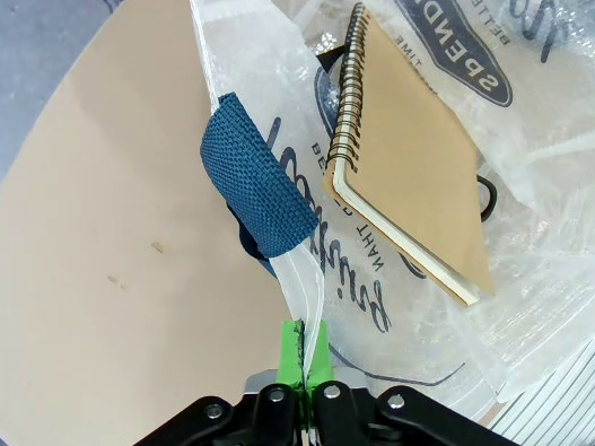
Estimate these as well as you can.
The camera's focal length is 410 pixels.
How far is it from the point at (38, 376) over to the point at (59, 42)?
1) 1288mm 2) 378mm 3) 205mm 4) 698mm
1
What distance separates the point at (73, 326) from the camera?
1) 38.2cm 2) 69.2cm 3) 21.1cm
1
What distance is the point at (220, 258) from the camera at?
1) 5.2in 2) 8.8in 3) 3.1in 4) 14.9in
4
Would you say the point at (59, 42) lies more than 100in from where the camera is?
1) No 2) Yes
1
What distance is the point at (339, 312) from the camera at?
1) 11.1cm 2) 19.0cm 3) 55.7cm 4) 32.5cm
2
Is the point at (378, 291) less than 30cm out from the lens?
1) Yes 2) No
1
